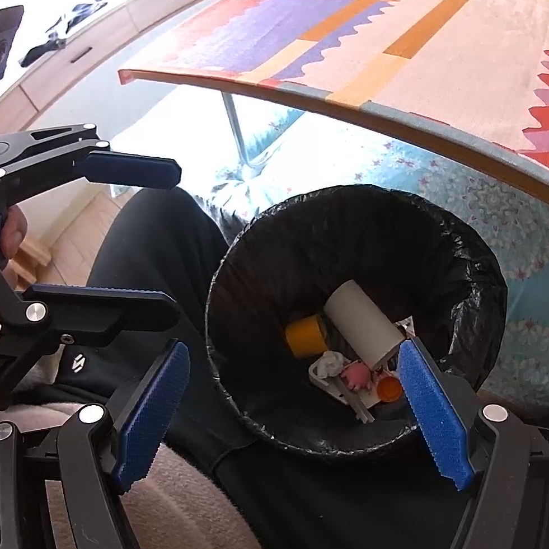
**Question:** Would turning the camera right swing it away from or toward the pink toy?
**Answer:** toward

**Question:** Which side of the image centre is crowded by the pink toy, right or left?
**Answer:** right

